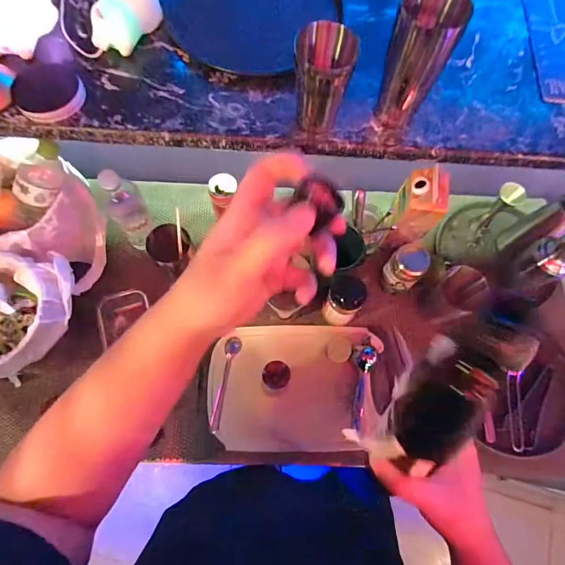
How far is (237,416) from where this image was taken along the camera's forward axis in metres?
0.704

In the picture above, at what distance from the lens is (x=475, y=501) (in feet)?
1.236

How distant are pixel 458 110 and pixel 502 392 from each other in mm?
531

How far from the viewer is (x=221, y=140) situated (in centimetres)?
61.4

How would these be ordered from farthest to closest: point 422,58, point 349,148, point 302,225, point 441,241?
point 441,241, point 349,148, point 422,58, point 302,225

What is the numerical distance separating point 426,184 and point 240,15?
0.473 meters

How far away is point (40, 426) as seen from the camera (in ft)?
1.041

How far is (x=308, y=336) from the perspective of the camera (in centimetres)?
74.9

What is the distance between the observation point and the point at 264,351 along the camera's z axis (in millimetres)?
744

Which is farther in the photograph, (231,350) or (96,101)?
(231,350)

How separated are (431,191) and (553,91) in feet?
0.956

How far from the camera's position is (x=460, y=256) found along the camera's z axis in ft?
2.732

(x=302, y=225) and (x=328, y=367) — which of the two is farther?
(x=328, y=367)

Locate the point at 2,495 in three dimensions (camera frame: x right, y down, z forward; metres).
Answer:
(-0.230, 0.175, 0.302)

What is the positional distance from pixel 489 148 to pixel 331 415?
21.27 inches

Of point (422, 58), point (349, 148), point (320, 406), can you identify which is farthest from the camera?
point (320, 406)

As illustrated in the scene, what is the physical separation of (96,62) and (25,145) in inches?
8.43

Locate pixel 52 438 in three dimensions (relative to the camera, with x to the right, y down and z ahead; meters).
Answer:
(-0.194, 0.133, 0.312)

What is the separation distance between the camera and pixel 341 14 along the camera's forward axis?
0.704 metres

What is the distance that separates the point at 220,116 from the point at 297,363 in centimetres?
46.5

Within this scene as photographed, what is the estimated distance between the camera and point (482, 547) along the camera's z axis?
1.188 feet

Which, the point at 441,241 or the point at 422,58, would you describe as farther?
the point at 441,241

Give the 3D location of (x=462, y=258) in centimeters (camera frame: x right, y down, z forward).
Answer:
(40.2, -5.2, 83.3)
